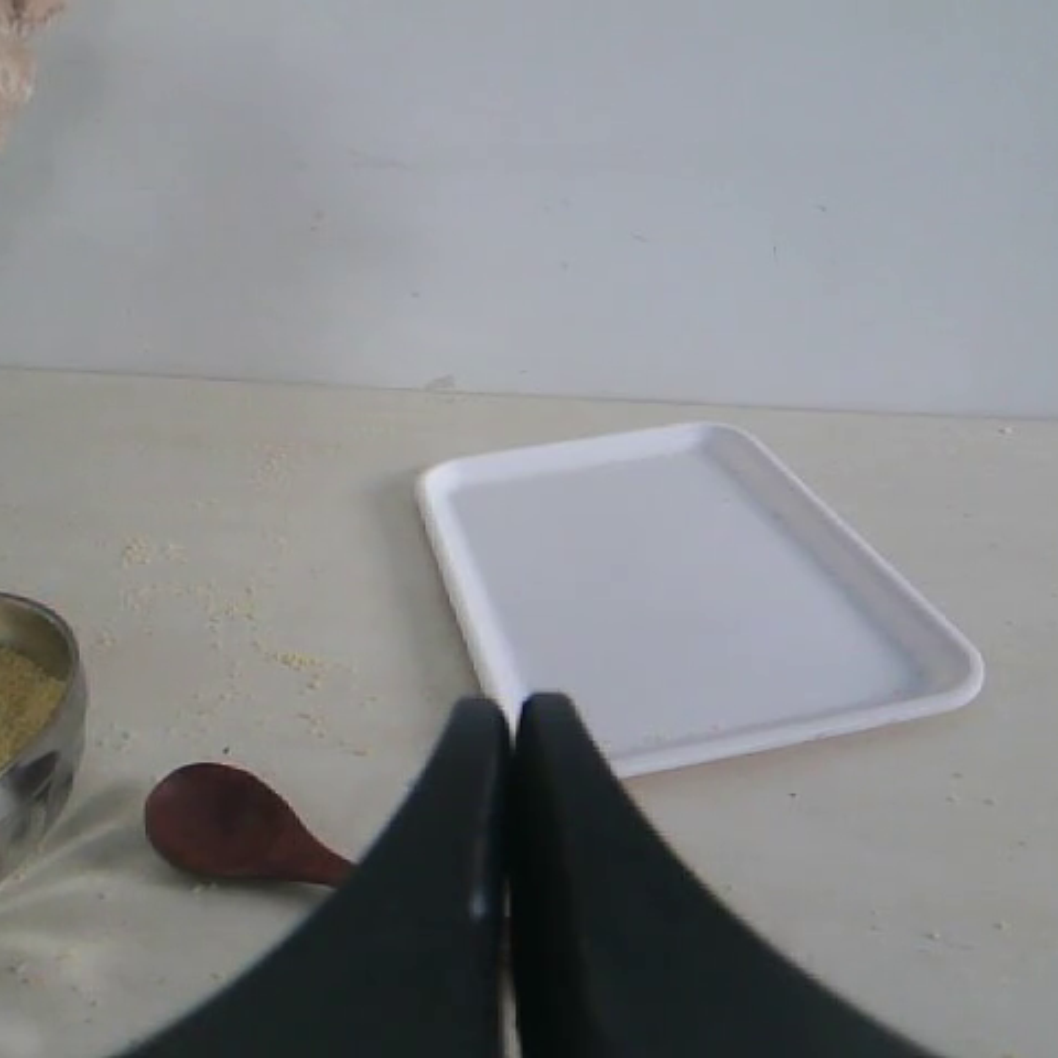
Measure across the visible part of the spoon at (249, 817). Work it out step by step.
True size: about 3.9 cm
Opposite edges: (246, 881), (252, 774)
Size in the image = sqrt((252 - 246)^2 + (881 - 774)^2) = 107 px
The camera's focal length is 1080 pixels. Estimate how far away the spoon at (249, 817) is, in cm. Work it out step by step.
Depth = focal length * true size / size in the image = 1080 * 3.9 / 107 = 39.4 cm
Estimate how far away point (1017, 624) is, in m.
0.476
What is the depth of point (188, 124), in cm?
66.4
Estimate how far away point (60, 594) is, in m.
0.524
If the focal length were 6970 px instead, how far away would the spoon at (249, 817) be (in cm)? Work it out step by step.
Depth = focal length * true size / size in the image = 6970 * 3.9 / 107 = 254.0 cm
